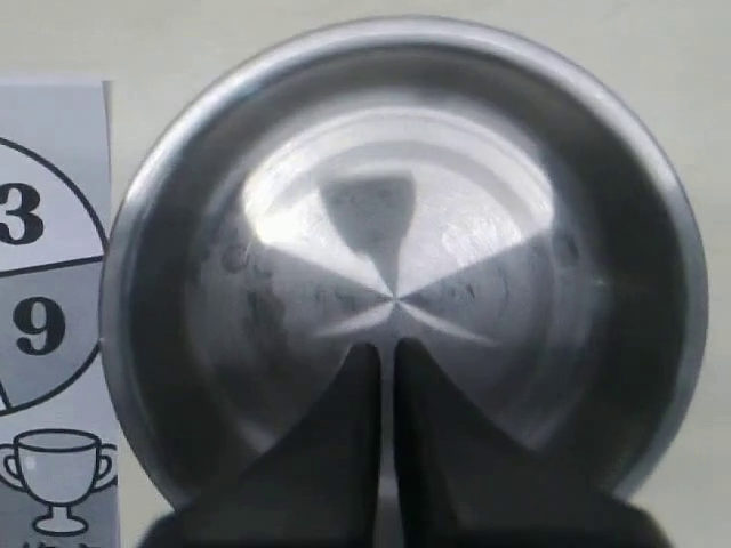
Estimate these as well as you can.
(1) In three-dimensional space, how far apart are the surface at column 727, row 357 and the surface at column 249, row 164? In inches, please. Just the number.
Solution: 7.4
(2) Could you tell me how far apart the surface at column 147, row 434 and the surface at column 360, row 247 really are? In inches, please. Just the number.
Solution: 3.6
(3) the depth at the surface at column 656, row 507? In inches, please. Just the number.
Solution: 8.6
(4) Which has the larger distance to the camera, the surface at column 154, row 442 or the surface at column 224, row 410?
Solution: surface at column 224, row 410
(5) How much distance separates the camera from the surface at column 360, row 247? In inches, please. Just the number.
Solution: 8.1
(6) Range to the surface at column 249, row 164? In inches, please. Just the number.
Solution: 7.6
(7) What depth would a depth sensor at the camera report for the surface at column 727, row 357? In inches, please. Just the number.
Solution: 8.4
